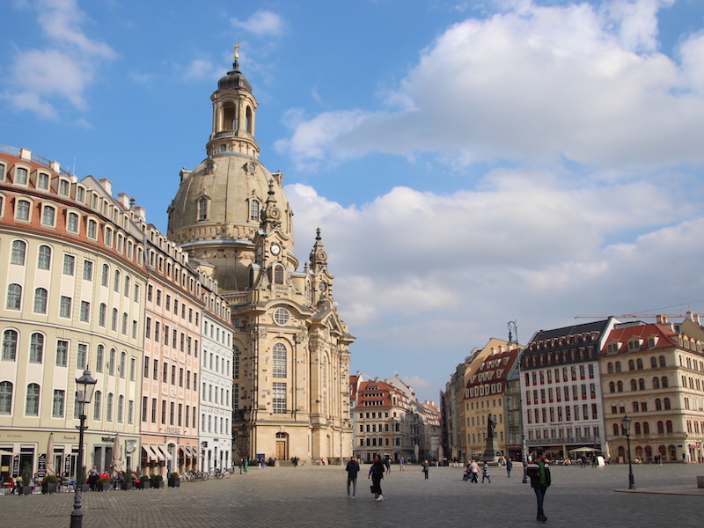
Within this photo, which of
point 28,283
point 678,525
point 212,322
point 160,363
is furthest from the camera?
point 212,322

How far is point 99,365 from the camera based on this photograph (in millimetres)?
45281

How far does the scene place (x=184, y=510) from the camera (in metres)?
26.2

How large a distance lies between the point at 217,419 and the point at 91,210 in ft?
103

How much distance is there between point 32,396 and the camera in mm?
41040

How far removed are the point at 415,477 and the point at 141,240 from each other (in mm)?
27989

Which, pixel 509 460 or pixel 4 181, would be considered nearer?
pixel 4 181

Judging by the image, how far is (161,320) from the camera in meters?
55.3

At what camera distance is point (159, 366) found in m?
54.7

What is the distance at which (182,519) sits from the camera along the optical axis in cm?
2303

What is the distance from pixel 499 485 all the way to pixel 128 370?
964 inches

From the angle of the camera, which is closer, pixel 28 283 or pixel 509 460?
pixel 28 283

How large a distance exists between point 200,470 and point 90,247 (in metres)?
26.4

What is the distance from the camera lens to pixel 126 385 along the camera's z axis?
4877 cm

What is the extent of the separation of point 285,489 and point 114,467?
10.2m

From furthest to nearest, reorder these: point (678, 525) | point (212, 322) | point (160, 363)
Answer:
point (212, 322) → point (160, 363) → point (678, 525)

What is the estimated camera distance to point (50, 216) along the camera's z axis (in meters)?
43.6

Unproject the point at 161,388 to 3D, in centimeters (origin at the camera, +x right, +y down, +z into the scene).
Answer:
(-1390, 909, 5491)

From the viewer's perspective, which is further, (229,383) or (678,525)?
(229,383)

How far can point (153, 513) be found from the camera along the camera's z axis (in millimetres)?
25226

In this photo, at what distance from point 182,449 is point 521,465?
37112 mm

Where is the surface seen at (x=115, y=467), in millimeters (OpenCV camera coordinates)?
(-13543, 11677, 43070)

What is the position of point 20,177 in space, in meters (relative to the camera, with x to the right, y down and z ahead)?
(-19.13, -5.00, 43.25)
